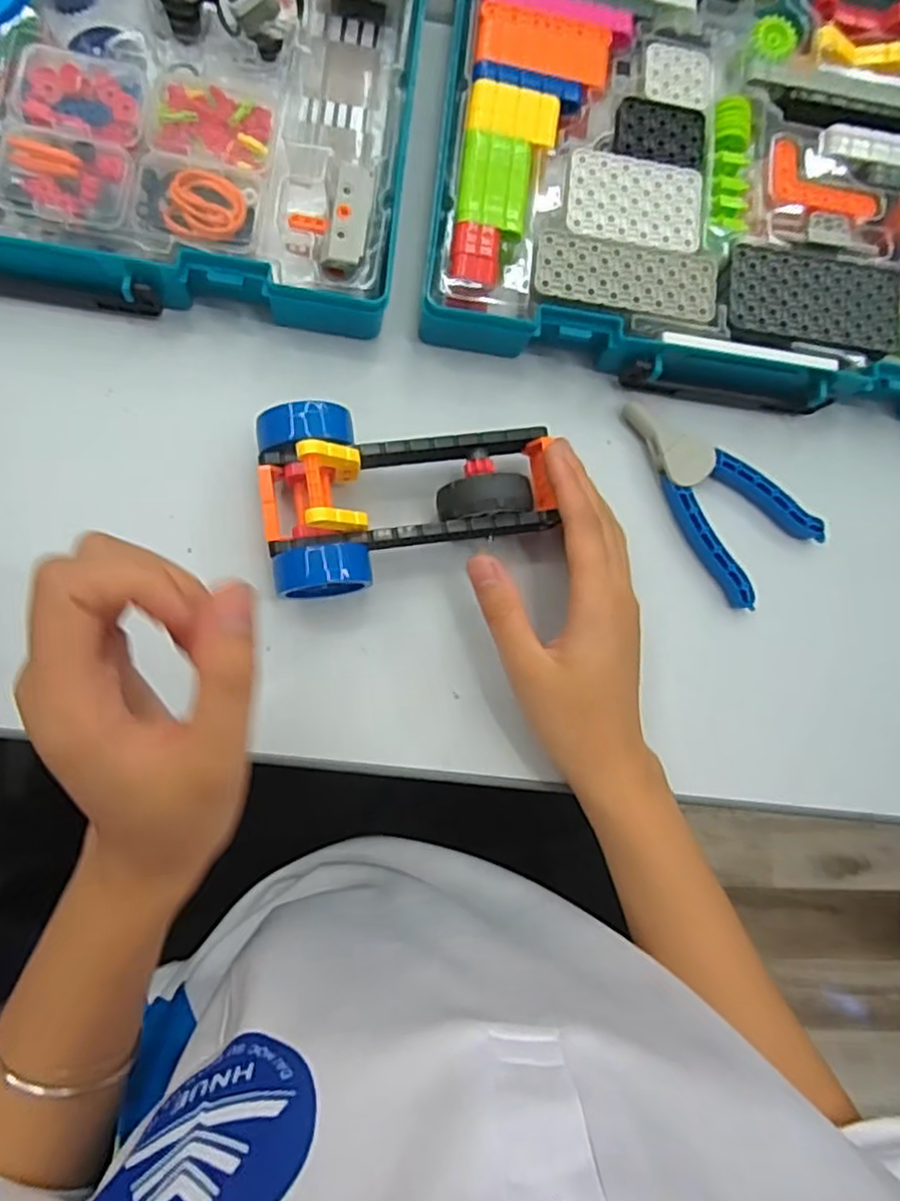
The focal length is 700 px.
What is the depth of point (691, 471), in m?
0.39
